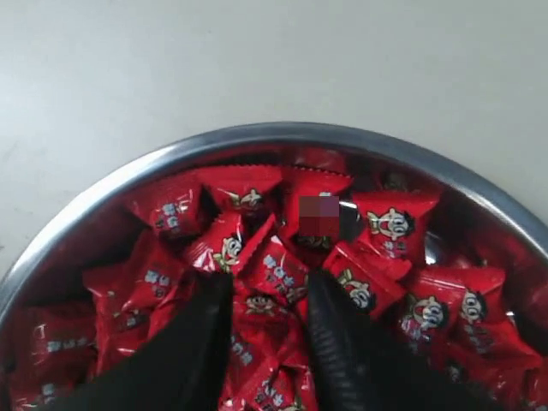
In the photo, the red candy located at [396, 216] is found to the right of the gripper.
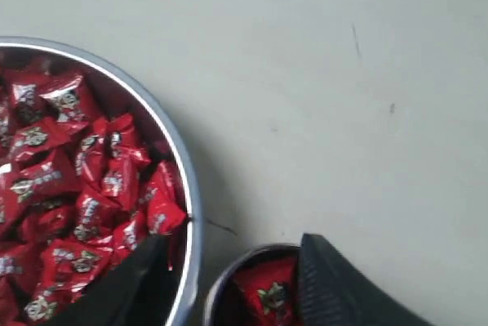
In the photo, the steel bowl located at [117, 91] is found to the left of the gripper.
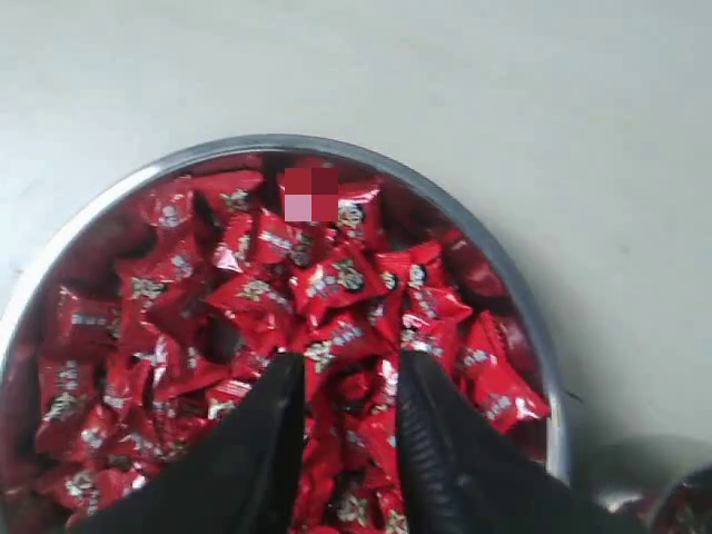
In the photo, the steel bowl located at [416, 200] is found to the right of the gripper.
